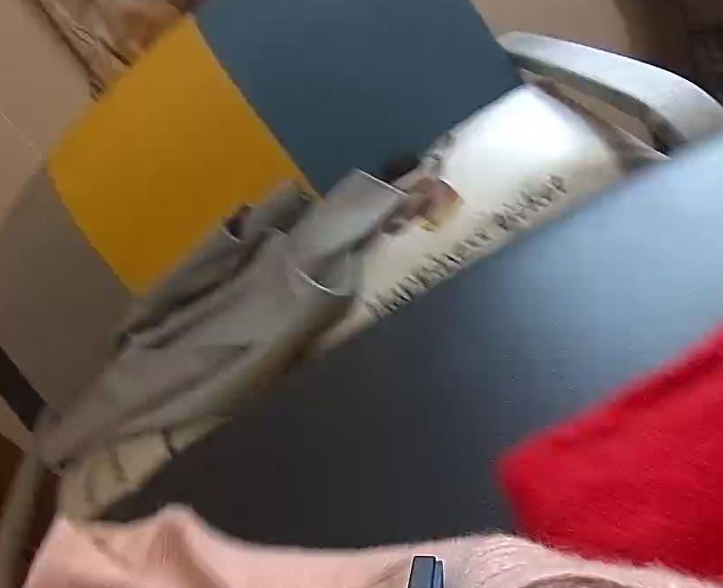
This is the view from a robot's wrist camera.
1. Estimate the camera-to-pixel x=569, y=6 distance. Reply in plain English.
Roughly 95.3 cm.
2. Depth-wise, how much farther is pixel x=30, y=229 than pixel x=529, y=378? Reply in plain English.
Approximately 67.4 cm.
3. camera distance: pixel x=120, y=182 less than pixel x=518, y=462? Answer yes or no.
no
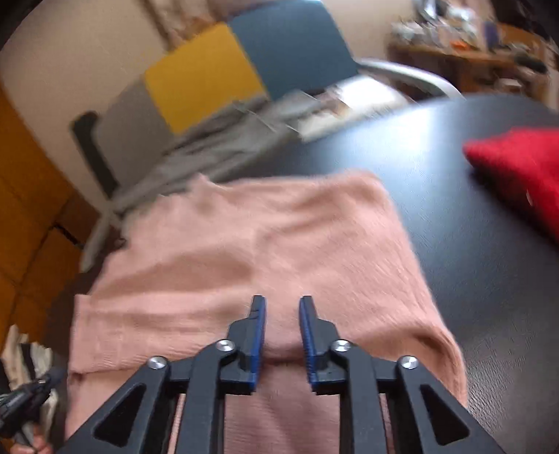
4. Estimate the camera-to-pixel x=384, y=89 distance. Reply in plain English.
Roughly 53.1 cm.
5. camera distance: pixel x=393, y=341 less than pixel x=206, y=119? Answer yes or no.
yes
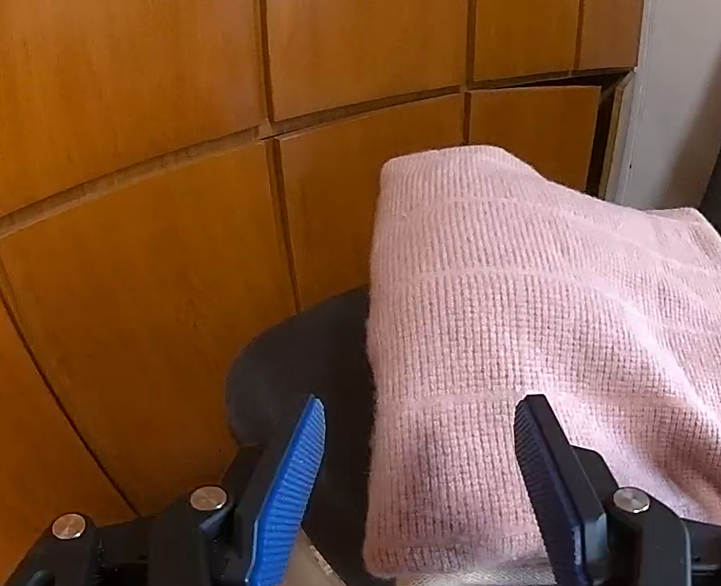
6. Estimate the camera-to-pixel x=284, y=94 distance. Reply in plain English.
Roughly 71.2 cm.
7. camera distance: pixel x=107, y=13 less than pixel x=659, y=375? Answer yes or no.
no
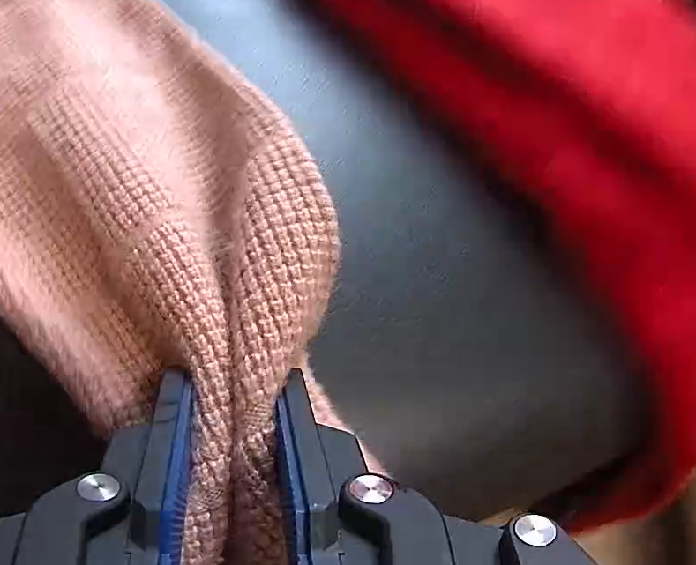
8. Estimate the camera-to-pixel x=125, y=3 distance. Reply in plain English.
Roughly 15.3 cm.
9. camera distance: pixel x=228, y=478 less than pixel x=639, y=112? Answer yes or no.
yes
